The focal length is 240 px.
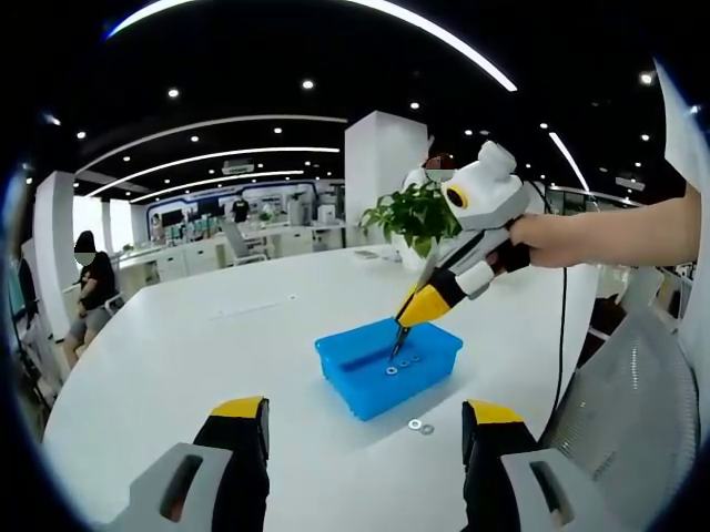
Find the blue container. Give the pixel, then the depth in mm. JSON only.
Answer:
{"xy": [338, 378], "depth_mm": 251}

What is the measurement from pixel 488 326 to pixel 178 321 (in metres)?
0.738

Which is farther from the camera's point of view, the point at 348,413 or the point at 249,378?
the point at 249,378

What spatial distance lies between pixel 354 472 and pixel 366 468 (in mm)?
13

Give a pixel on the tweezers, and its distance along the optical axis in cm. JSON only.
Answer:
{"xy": [398, 340], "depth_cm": 23.4}

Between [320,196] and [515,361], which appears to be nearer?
[515,361]

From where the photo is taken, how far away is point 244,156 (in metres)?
4.082

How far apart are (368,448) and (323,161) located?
5.520m

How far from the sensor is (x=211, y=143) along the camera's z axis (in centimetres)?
314.0

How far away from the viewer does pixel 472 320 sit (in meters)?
0.459

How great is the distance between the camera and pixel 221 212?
429.6cm

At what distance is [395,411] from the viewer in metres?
0.252

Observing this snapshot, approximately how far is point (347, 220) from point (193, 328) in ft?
11.600

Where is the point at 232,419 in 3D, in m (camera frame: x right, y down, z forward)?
(-0.057, 0.056, 0.076)

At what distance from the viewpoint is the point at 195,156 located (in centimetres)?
318.5

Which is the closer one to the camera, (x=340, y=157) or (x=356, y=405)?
(x=356, y=405)

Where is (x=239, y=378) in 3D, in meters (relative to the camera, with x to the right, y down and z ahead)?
(-0.194, 0.136, 0.297)

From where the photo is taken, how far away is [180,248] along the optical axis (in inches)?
76.23

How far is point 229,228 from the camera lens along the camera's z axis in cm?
180.9
